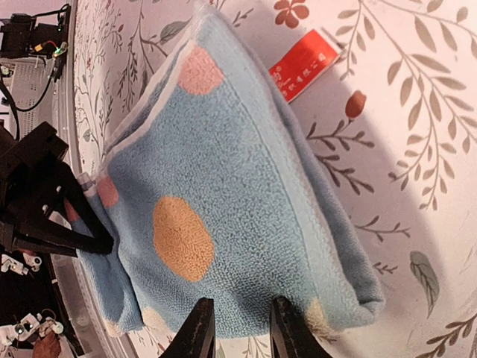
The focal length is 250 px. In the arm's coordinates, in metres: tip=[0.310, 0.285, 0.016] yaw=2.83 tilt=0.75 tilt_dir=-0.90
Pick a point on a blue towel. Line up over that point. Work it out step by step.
Blue towel: at (211, 193)
Going straight down, the gripper lands at: (249, 303)
Gap right in the picture ≈ -0.017 m
Gap up in the picture ≈ 0.045 m
Picture right, in the arm's axes = (cos(yaw), sin(yaw)) = (cos(2.83), sin(2.83)) = (-0.952, 0.307)
Picture up, in the arm's axes = (-sin(yaw), cos(yaw)) = (-0.307, -0.952)
Move = gap right × picture right + gap up × picture up = -0.017 × (-0.952, 0.307) + 0.045 × (-0.307, -0.952) = (0.002, -0.048) m
Goal = tip + move = (0.310, 0.285) + (0.002, -0.048) = (0.312, 0.237) m
Length of the move = √(0.002² + (-0.048)²) = 0.048 m
Lined up before the move (within 0.02 m)? 0.048 ≥ 0.02, so no
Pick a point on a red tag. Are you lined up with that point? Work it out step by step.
Red tag: at (311, 55)
Going straight down, the gripper lands at: (249, 303)
Gap right in the picture ≈ 0.026 m
Gap up in the picture ≈ 0.097 m
Picture right, in the arm's axes = (cos(yaw), sin(yaw)) = (cos(2.83), sin(2.83)) = (-0.952, 0.307)
Picture up, in the arm's axes = (-sin(yaw), cos(yaw)) = (-0.307, -0.952)
Move = gap right × picture right + gap up × picture up = 0.026 × (-0.952, 0.307) + 0.097 × (-0.307, -0.952) = (-0.055, -0.084) m
Goal = tip + move = (0.310, 0.285) + (-0.055, -0.084) = (0.255, 0.201) m
Length of the move = √((-0.055)² + (-0.084)²) = 0.100 m
Lined up (within 0.02 m)? 0.100 ≥ 0.02, so no
